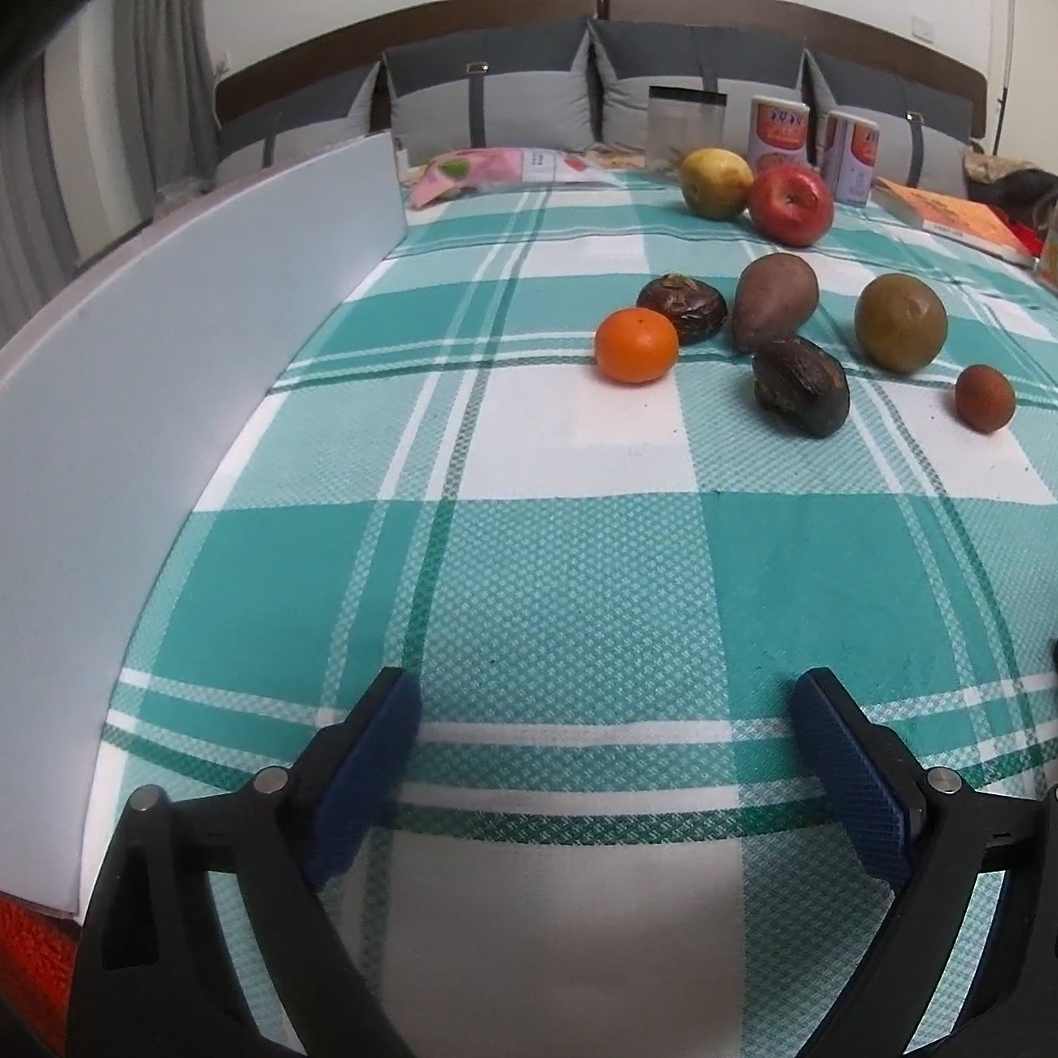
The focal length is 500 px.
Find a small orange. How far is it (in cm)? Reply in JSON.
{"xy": [638, 347], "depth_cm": 17.8}
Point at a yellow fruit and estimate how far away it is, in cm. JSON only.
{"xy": [714, 177], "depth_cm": 30.7}
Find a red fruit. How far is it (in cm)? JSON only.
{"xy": [792, 203], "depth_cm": 29.0}
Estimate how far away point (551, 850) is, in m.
0.092
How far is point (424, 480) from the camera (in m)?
0.161
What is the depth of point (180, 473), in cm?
14.8
